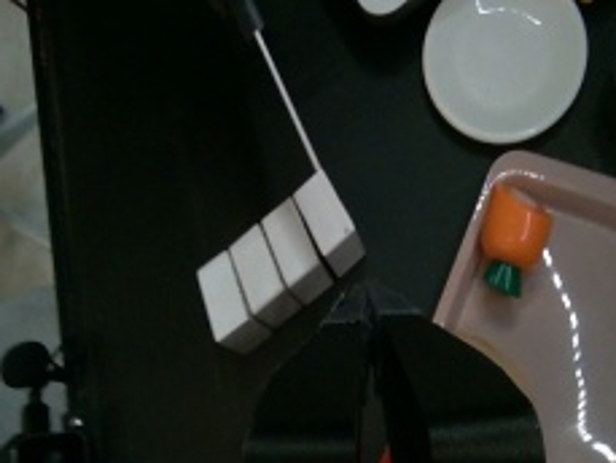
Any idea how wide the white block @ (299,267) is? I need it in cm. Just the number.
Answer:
2.1
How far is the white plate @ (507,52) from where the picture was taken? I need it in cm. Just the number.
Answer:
27.5
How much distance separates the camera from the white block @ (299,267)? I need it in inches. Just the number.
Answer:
9.7
